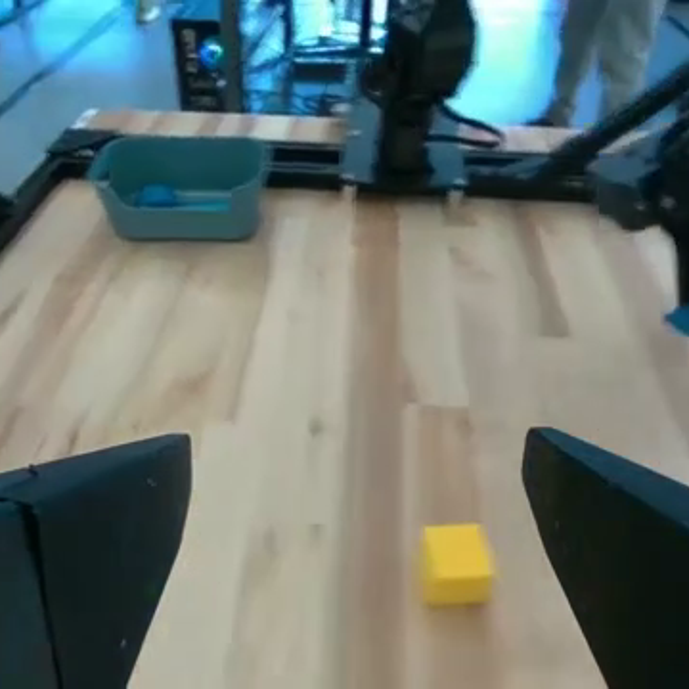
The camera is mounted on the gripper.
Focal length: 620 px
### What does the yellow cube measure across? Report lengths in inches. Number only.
1.4

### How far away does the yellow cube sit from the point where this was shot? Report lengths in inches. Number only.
12.1

